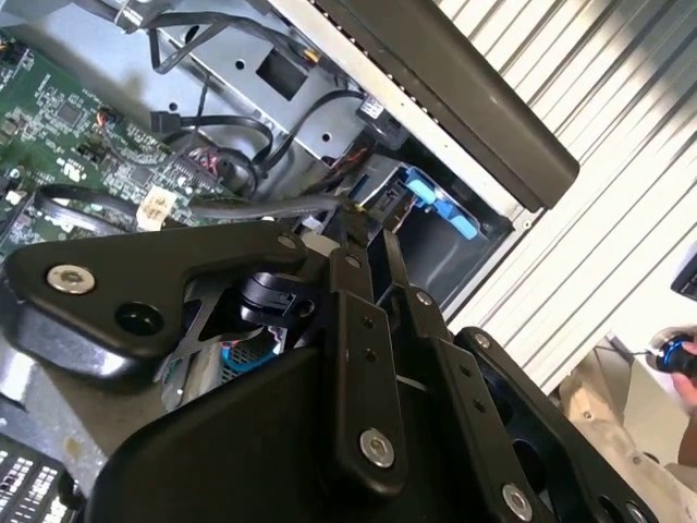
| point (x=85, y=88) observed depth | 29.0 centimeters |
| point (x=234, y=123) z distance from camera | 30.4 centimeters |
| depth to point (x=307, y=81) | 24.1 centimeters |
